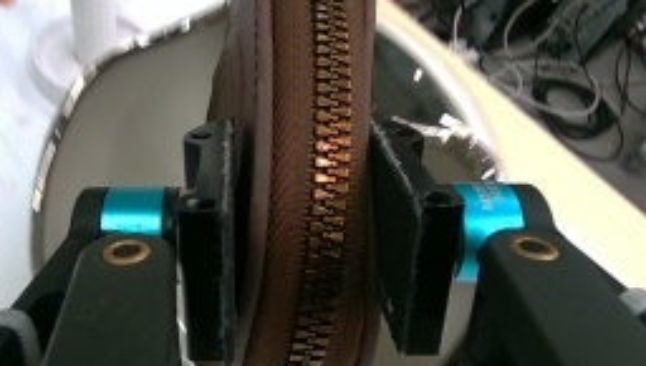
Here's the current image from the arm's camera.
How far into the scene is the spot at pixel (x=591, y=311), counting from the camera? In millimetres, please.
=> 66 millimetres
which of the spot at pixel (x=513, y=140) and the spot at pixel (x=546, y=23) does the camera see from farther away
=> The spot at pixel (x=546, y=23)
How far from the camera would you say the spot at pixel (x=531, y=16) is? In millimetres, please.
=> 1495 millimetres
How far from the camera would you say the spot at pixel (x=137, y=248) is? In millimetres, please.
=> 73 millimetres
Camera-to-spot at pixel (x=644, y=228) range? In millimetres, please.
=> 321 millimetres
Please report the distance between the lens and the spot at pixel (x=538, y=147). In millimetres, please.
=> 338 millimetres
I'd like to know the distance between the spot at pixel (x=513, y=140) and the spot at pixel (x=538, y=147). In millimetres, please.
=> 16 millimetres
